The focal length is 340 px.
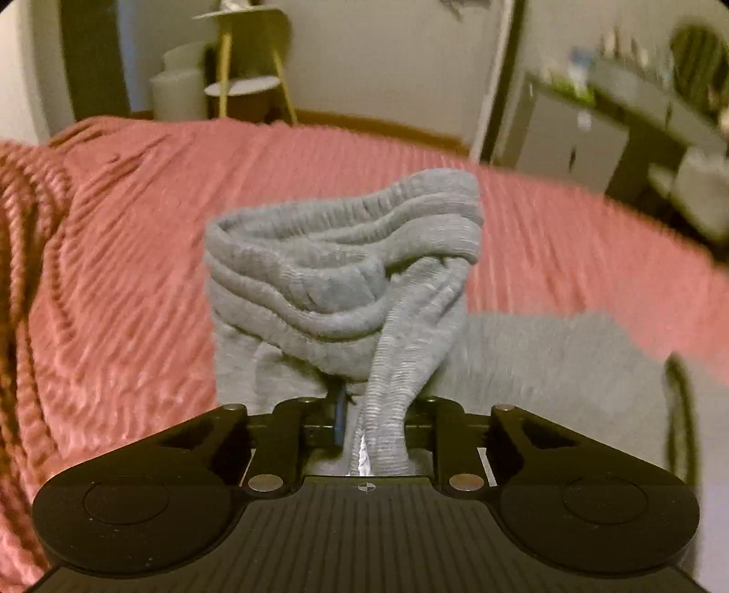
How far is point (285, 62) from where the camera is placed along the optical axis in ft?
4.916

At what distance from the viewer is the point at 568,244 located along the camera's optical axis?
318 mm

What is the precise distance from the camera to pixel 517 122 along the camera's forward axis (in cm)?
114.1

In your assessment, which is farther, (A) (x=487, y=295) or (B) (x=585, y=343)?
(A) (x=487, y=295)

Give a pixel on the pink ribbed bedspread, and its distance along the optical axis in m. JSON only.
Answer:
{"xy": [113, 256], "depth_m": 0.258}

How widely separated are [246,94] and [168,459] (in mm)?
1860

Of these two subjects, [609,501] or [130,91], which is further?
[130,91]

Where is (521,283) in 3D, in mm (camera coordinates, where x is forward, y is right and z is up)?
(267, 134, 17)

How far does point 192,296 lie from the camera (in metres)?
0.231

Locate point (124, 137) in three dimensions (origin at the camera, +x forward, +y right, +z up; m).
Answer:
(0.431, -0.424, 0.293)

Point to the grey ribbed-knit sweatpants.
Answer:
(346, 278)

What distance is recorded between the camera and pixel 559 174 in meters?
1.143

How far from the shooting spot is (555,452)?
0.064 m

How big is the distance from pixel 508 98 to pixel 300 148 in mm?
1212

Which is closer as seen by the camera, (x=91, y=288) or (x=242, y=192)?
(x=91, y=288)

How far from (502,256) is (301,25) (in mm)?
1823

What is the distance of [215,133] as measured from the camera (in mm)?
415

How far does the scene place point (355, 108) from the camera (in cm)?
162.0

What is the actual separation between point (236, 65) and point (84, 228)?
1.818 metres
